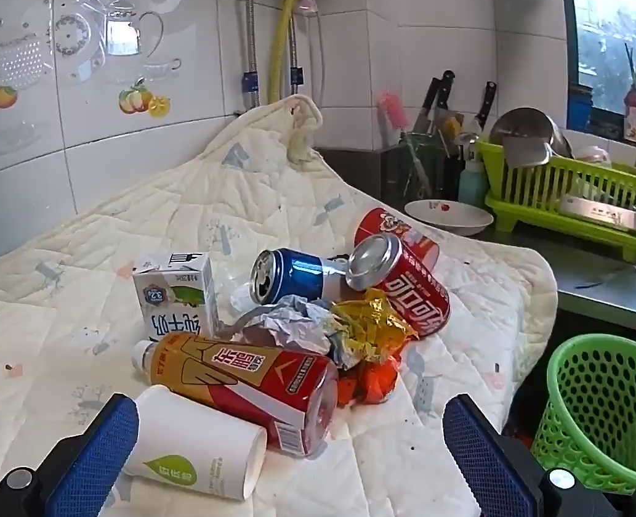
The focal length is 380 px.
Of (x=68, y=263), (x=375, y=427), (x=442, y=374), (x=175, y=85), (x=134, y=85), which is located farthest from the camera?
(x=175, y=85)

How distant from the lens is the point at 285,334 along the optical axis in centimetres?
28.6

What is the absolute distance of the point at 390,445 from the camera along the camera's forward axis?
26.4 cm

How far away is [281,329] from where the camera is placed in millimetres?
286

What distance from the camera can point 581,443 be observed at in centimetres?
28.1

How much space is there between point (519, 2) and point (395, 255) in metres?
0.941

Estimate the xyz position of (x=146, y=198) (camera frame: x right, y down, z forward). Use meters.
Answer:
(-0.252, -0.093, 0.521)

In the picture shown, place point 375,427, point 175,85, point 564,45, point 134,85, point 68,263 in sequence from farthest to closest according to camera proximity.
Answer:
point 564,45
point 175,85
point 134,85
point 68,263
point 375,427

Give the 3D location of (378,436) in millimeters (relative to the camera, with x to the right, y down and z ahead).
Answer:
(50, 139, 275)

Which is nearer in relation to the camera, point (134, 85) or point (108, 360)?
point (108, 360)

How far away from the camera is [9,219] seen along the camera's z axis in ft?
1.184

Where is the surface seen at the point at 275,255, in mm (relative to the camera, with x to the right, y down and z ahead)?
(-40, -3, 359)

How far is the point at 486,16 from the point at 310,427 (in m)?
1.075

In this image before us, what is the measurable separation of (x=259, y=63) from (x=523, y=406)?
2.731 ft

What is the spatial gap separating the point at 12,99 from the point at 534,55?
1115mm

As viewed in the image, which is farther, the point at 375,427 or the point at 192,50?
the point at 192,50

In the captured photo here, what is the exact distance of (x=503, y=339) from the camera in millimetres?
389

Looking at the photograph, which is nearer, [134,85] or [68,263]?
[68,263]

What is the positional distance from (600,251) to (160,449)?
0.848 meters

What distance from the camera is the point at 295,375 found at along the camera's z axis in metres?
0.250

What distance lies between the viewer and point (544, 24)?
0.736 metres

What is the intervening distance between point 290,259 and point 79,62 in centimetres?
40.9

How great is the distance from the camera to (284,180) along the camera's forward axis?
2.182ft
